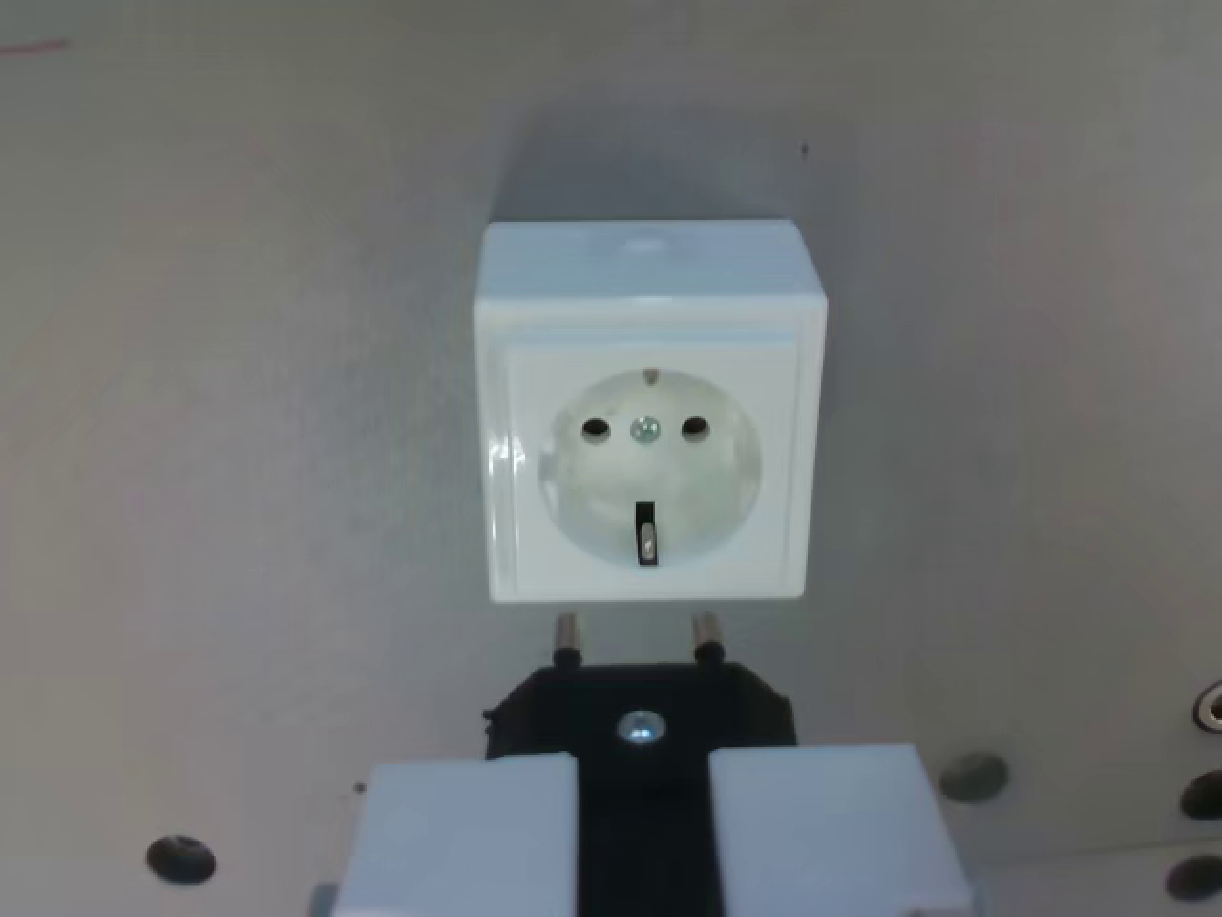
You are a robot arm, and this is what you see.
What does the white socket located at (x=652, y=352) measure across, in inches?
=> about 2.3 in
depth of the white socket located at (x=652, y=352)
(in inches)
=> about 7.7 in
